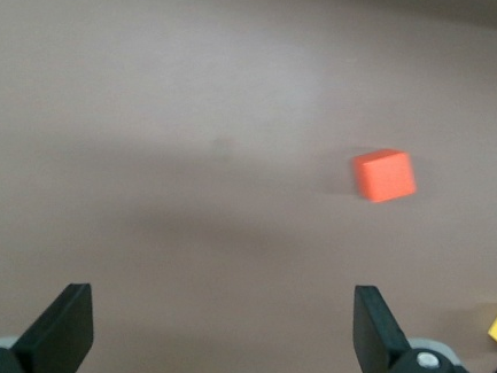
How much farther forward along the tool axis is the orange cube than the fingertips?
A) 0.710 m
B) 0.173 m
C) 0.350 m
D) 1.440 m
C
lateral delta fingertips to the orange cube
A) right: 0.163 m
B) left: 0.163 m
A
